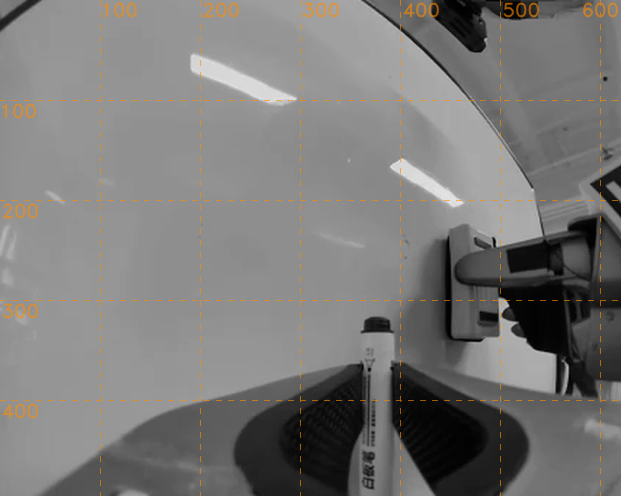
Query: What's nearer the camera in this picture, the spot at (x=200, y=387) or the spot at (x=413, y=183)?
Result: the spot at (x=200, y=387)
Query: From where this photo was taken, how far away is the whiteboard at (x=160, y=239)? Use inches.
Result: 4.0 in
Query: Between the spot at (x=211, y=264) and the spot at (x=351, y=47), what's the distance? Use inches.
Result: 11.8 in
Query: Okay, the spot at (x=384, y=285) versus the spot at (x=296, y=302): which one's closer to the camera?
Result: the spot at (x=296, y=302)
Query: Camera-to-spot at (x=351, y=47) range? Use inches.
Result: 8.7 in
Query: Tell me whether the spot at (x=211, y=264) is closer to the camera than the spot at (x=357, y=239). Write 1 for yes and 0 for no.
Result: 1
